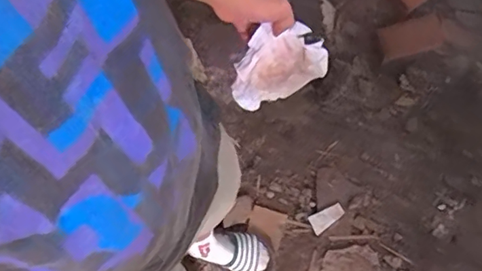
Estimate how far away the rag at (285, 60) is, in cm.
78.6
